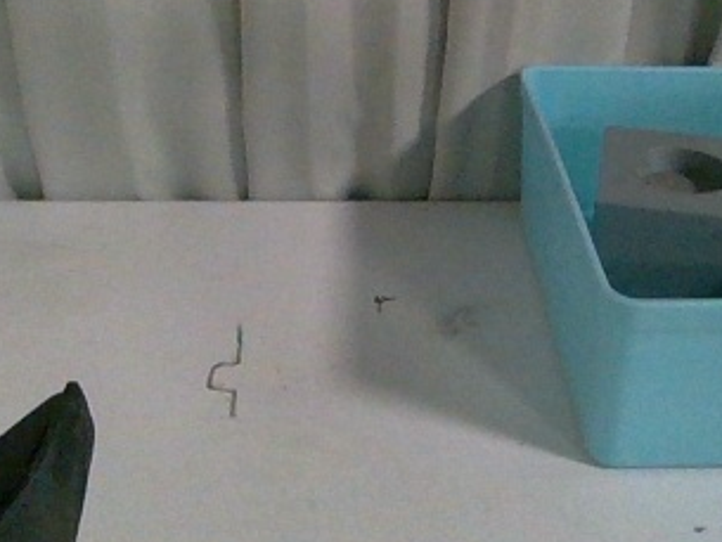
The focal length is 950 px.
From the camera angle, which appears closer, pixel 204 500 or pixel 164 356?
pixel 204 500

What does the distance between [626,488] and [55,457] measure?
38.4 centimetres

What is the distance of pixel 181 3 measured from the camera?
540mm

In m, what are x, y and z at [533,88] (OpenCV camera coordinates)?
(0.100, -0.106, 0.541)

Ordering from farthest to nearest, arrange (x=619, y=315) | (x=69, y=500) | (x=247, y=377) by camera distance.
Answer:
(x=247, y=377), (x=619, y=315), (x=69, y=500)

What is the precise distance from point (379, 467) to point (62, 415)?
36.2 cm

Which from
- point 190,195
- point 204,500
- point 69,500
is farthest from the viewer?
point 190,195

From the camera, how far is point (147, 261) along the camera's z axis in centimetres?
57.6

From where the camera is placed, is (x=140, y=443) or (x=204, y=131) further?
(x=204, y=131)

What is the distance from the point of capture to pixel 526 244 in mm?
592

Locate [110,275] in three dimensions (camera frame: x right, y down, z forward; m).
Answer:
(-0.149, 0.002, 0.565)

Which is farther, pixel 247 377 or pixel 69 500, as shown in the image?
pixel 247 377

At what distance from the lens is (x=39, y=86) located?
0.569 m

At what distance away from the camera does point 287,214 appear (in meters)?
0.619

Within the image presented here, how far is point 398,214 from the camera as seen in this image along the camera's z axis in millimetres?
620

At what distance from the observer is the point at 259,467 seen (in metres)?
0.446

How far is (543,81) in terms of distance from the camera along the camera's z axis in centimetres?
56.2

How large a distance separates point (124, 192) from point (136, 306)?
11.5 cm

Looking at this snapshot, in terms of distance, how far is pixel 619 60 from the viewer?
1.872 feet

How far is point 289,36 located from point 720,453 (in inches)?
12.76

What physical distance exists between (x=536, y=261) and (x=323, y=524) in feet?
0.724

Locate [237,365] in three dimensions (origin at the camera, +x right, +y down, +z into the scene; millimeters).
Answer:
(-65, 49, 503)

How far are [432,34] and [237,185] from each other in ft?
0.549
